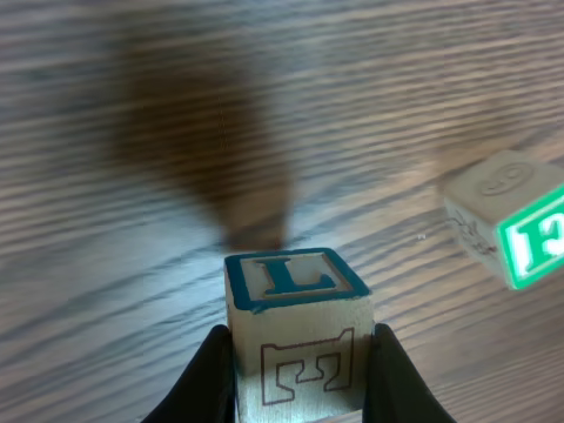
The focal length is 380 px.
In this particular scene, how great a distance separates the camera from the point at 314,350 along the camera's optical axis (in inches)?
3.17

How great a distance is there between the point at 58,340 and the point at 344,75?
125mm

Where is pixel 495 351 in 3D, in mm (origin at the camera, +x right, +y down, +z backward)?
(103, 68, -179)

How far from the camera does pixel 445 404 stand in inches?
7.42

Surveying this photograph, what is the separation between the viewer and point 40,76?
0.316 ft

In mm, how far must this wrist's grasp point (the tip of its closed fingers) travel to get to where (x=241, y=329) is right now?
23

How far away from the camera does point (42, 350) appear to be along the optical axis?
12.9 centimetres

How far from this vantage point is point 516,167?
0.397ft

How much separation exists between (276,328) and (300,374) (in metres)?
0.013

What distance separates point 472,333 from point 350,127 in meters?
0.117

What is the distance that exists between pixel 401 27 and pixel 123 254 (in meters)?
0.107

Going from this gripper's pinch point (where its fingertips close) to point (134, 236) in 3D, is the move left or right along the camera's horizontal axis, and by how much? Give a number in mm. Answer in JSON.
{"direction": "left", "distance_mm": 48}

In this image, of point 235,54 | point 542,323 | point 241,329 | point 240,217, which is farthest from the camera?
point 542,323

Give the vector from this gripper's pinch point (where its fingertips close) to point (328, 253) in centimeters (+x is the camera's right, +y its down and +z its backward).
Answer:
(1.0, -2.3, -0.6)

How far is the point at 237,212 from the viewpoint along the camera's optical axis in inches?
4.80

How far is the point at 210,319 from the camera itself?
0.450 ft

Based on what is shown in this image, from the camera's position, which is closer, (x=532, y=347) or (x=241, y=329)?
(x=241, y=329)

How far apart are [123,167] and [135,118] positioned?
0.015 meters

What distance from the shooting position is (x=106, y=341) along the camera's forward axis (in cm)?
13.2

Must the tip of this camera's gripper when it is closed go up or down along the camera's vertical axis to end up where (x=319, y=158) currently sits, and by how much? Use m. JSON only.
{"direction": "up", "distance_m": 0.051}

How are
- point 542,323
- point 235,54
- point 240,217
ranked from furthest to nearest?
point 542,323
point 240,217
point 235,54

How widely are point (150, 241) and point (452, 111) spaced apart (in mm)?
105

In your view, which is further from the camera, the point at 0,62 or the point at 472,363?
the point at 472,363

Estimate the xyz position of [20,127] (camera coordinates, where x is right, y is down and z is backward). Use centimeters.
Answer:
(-6.7, -2.2, -10.0)

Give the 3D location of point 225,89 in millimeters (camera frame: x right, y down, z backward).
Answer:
(-16, -34, -106)

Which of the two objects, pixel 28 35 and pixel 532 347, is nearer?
pixel 28 35

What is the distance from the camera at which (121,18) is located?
0.095 meters
